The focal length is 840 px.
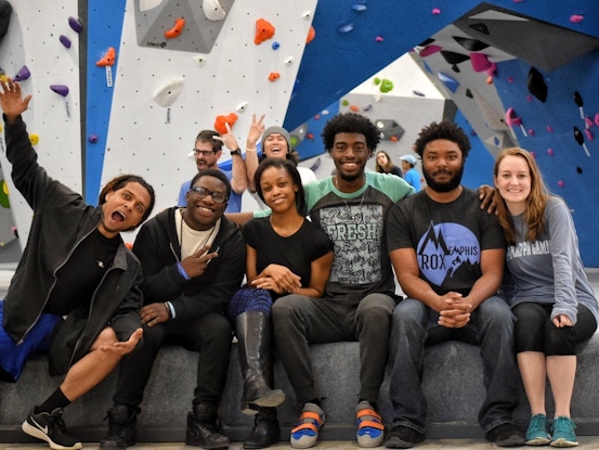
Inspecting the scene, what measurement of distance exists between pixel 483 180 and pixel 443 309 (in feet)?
34.3

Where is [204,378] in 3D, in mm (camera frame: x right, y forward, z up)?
(-376, 3328, -607)

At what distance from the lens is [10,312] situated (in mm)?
3306

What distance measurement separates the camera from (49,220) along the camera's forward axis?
135 inches

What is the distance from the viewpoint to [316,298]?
11.5 feet

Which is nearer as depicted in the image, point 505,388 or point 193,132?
point 505,388

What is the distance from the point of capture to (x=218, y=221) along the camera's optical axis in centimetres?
363

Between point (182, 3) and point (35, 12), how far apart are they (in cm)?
106

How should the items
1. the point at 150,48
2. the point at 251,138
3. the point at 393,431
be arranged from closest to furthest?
the point at 393,431
the point at 251,138
the point at 150,48

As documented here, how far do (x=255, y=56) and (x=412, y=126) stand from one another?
850 cm

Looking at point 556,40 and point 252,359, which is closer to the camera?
point 252,359

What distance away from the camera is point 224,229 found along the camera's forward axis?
3.62m

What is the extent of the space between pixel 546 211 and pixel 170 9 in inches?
145

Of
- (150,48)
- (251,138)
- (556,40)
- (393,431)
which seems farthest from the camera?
(556,40)

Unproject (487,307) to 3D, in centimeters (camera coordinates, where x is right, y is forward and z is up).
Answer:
(74, 329, -32)

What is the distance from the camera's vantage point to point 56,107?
616 centimetres

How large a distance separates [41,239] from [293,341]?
109cm

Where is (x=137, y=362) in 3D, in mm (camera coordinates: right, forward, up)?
(-640, 3323, -542)

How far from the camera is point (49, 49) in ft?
20.1

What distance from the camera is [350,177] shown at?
3637 mm

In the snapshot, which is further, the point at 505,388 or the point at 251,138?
the point at 251,138

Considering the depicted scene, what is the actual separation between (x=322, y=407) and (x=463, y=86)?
7.96m

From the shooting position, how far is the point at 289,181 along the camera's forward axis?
3.58 meters
